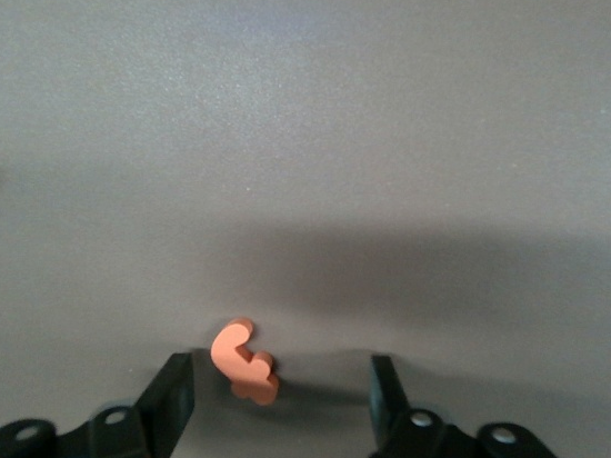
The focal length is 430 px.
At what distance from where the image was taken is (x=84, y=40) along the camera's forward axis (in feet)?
0.494

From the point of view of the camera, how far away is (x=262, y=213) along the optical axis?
154mm

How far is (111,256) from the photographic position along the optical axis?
0.160 meters

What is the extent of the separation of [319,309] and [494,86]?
9.8cm

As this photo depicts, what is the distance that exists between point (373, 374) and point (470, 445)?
0.039 m

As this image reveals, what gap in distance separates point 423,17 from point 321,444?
0.157 meters

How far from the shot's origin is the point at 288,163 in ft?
0.494

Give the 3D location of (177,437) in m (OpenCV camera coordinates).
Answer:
(-0.041, 0.067, 0.140)

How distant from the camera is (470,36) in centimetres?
14.1

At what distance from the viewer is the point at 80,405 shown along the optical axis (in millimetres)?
168

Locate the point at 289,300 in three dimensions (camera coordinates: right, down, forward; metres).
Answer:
(-0.006, 0.026, 0.157)

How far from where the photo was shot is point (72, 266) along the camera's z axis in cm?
16.1

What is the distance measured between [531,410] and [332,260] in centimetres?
9.1

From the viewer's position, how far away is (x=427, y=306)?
0.503 ft

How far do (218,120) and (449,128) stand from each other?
0.263 ft

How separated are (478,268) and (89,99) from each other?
15.1 centimetres

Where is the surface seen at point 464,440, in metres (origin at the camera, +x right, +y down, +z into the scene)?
(0.041, 0.055, 0.111)

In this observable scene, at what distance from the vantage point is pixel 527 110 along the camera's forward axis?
0.142 meters
